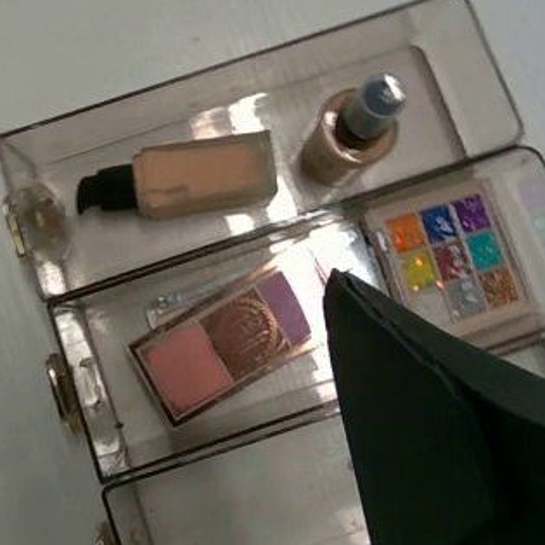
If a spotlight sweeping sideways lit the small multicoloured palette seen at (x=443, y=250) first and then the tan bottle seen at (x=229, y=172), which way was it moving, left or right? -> Left.
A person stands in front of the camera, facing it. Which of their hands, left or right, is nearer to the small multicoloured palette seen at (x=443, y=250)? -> Left.
